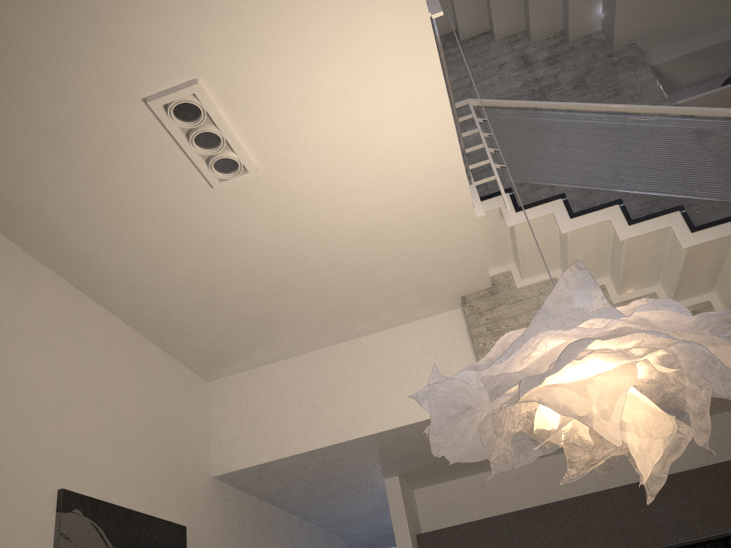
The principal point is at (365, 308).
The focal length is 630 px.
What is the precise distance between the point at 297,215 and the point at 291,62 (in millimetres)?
1051

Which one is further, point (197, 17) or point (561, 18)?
point (561, 18)

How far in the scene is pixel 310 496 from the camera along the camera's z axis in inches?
232

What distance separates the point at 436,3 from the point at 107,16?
1.38m

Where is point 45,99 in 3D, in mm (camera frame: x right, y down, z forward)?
(-1404, -918, 2772)

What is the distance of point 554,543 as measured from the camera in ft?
17.8

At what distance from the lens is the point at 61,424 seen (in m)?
3.46

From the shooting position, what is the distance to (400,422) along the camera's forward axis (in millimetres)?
4715

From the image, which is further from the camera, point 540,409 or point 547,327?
point 540,409

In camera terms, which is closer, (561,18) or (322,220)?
(322,220)

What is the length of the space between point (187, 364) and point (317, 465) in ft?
4.36

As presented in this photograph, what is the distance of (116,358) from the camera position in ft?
13.6

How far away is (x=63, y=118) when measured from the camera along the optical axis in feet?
9.42

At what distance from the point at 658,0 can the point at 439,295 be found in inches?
120

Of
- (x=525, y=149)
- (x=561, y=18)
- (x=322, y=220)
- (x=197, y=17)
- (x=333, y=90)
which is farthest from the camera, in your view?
(x=561, y=18)

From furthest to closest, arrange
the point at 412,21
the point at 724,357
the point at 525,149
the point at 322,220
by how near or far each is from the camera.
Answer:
the point at 525,149
the point at 322,220
the point at 412,21
the point at 724,357

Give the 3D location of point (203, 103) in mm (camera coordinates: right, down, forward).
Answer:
(-739, -940, 2889)

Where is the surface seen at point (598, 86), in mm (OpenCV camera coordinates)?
(1988, -1895, 5392)

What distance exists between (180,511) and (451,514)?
282 centimetres

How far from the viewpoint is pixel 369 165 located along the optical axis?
346 centimetres

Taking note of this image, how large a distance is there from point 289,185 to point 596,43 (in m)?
3.67

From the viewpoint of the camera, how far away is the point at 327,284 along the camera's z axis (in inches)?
173

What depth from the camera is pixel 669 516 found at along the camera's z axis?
529 centimetres
